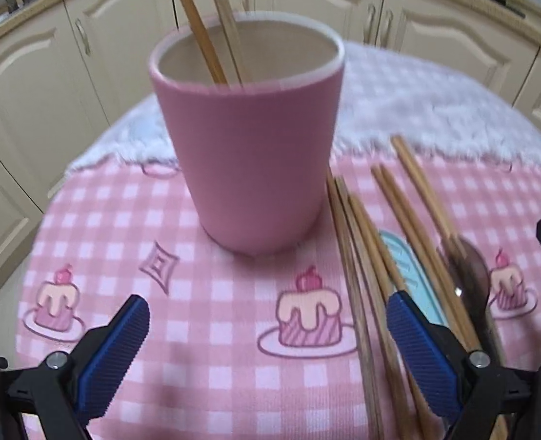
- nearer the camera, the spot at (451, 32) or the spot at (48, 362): the spot at (48, 362)
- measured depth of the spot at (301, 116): 10.1 centimeters
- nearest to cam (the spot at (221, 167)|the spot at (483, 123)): the spot at (221, 167)
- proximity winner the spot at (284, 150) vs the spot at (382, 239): the spot at (284, 150)
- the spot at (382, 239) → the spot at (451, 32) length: 67.9 centimeters
